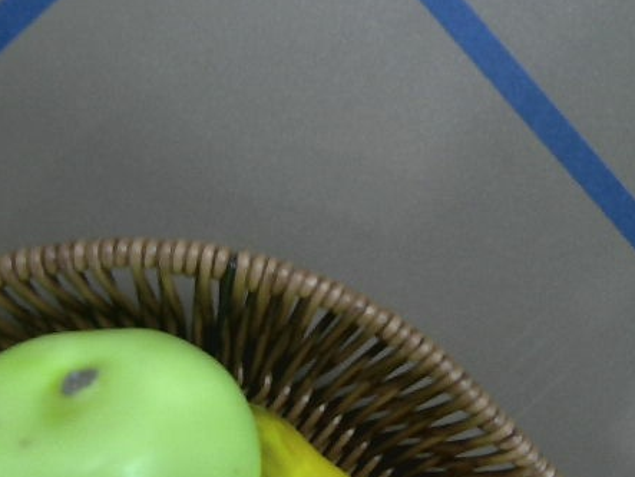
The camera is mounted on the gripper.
<question>From this vantage point, how far off is the surface at (316,56)?
1: 38.1 centimeters
2: 19.3 centimeters</question>
<answer>2</answer>
<question>How far from the camera would you say the surface at (174,35) is?
1: 185.2 centimeters
2: 40.6 centimeters
3: 19.0 centimeters
4: 86.7 centimeters</question>
<answer>3</answer>
<question>What's the camera depth reading for the surface at (59,400)?
1: 3.0 centimeters
2: 5.0 centimeters
3: 8.2 centimeters
4: 13.5 centimeters</question>
<answer>4</answer>
<question>Measure how far the surface at (297,224) and the surface at (59,400) are from each other.
1: 8.6 centimeters
2: 5.2 centimeters
3: 1.9 centimeters
4: 3.2 centimeters</question>
<answer>1</answer>
<question>Guess how far the surface at (384,272) is from the lens.
1: 38.3 centimeters
2: 20.0 centimeters</question>
<answer>2</answer>
<question>How far is the surface at (12,78) from the surface at (174,35)?
1: 7.5 centimeters
2: 4.7 centimeters</question>
<answer>2</answer>
<question>What distance separates the surface at (297,224) from the camera?
1: 11.3 centimeters
2: 19.7 centimeters
3: 34.5 centimeters
4: 6.4 centimeters</question>
<answer>2</answer>
